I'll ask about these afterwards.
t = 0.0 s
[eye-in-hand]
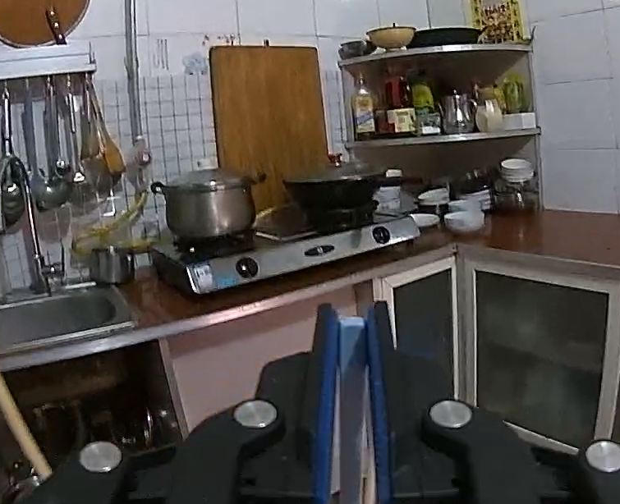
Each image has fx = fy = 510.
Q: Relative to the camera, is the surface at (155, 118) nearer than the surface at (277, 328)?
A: nope
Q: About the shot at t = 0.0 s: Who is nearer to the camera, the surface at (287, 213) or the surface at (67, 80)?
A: the surface at (67, 80)
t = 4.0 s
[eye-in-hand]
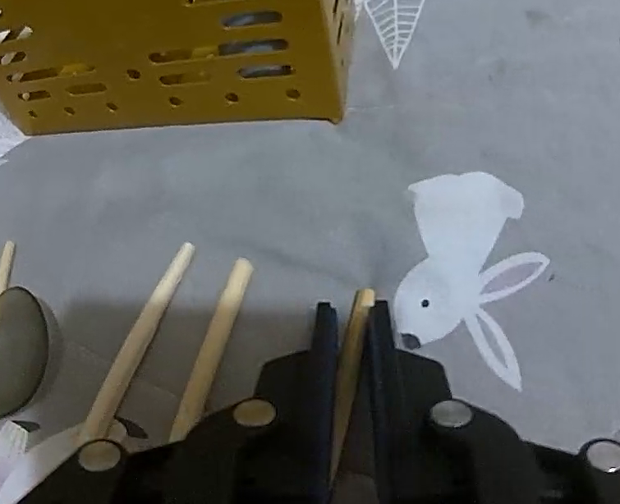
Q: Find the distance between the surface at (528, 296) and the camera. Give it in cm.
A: approx. 12 centimetres
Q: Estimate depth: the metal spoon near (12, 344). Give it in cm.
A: approx. 13 centimetres
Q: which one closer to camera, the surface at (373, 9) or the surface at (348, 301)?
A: the surface at (348, 301)
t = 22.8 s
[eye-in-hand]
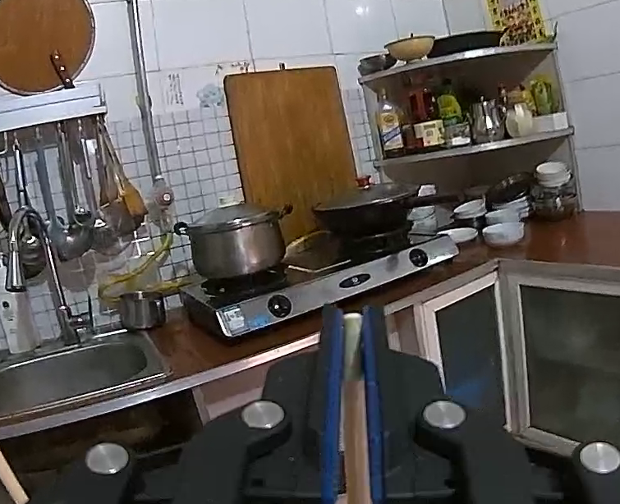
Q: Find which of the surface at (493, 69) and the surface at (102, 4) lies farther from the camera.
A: the surface at (493, 69)
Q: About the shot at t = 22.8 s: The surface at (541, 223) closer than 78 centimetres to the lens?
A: nope
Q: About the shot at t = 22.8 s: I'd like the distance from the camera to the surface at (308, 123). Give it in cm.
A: approx. 171 centimetres
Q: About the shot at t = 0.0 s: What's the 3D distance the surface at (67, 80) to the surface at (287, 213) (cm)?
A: approx. 83 centimetres
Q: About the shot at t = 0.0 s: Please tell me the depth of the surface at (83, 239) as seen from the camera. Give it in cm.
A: approx. 140 centimetres
